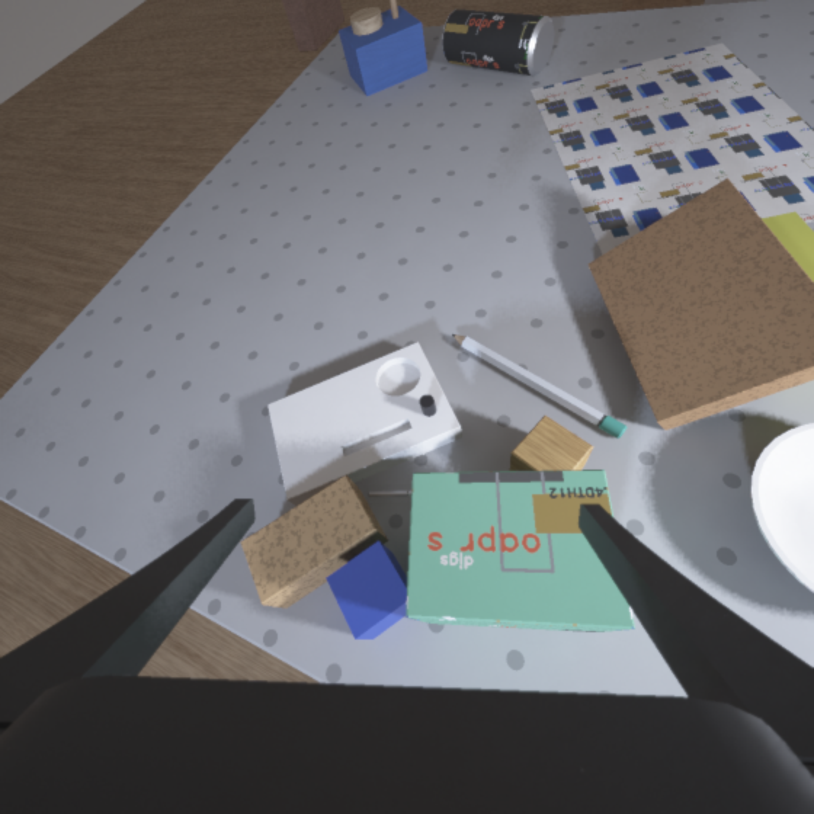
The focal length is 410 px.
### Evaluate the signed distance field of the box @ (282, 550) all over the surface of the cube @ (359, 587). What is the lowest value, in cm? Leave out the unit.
0.7

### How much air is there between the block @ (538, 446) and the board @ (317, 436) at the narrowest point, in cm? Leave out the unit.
4.0

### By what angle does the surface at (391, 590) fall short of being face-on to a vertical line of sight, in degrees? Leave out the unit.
0

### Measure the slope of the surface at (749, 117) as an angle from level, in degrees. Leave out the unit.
0

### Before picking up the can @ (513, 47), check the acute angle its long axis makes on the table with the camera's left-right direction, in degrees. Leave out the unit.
41

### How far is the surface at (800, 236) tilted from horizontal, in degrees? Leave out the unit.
0

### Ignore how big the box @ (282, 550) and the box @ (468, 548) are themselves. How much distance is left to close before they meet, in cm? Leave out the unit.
2.7

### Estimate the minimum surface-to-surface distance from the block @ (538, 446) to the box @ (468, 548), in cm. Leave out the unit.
0.4

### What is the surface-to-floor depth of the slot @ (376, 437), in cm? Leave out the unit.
0.7

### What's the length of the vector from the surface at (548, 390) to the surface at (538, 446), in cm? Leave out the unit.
5.9

